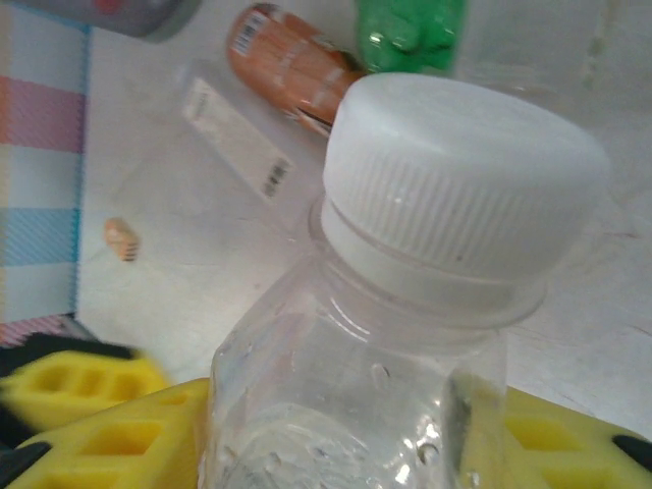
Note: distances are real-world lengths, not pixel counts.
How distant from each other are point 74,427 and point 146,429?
11 mm

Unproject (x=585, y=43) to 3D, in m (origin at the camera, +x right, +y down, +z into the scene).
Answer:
(0.119, -0.091, 0.178)

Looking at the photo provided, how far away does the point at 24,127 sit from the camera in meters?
0.55

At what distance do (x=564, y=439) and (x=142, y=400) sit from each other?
0.07m

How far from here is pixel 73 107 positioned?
23.32 inches

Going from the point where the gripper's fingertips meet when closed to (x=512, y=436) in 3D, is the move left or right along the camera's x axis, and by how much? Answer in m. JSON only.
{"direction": "right", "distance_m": 0.032}

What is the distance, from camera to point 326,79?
0.24 meters

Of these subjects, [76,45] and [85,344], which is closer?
[85,344]

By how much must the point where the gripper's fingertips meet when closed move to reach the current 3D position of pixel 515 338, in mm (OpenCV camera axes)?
(111, 18, 136)

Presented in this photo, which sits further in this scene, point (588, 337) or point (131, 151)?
point (131, 151)

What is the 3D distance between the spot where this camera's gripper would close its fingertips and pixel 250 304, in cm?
28.2

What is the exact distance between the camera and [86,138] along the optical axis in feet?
1.84

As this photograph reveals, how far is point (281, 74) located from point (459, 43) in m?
0.11

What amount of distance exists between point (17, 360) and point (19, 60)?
57.4 cm

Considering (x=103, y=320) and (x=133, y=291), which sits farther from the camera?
(x=103, y=320)

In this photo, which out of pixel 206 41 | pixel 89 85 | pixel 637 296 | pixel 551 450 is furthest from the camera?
pixel 89 85

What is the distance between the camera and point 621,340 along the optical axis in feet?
0.65

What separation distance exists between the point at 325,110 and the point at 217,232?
0.19 meters

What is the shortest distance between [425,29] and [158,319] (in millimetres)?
407

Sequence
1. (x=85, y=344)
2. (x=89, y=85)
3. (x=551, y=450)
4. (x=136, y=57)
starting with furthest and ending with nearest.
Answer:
(x=89, y=85) > (x=136, y=57) > (x=85, y=344) > (x=551, y=450)

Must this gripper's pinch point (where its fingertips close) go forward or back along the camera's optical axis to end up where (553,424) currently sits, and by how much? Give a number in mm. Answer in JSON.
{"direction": "back", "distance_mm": 25}

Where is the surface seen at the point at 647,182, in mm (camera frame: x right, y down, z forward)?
(156, -30, 190)

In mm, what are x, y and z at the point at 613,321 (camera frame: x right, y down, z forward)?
(148, 38, 200)

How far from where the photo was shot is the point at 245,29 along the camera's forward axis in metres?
0.26

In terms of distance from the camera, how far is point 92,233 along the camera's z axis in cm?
56.3

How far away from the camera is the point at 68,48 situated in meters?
0.57

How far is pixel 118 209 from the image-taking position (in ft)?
1.68
